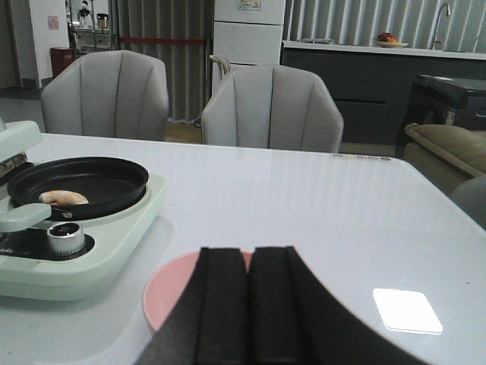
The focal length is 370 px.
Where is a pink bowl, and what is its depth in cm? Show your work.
Location: (171, 292)
Edges: (146, 320), (182, 254)
Apparent span = √((182 - 146)² + (320 - 254)²) = 75 px
True span ≈ 6.7 cm
Depth = focal length · true span / apparent span = 370 · 6.7 / 75 = 33.1 cm
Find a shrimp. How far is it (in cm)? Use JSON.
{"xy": [63, 198], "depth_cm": 45.6}
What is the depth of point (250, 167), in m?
0.79
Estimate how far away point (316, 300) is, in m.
0.08
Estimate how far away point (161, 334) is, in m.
0.07
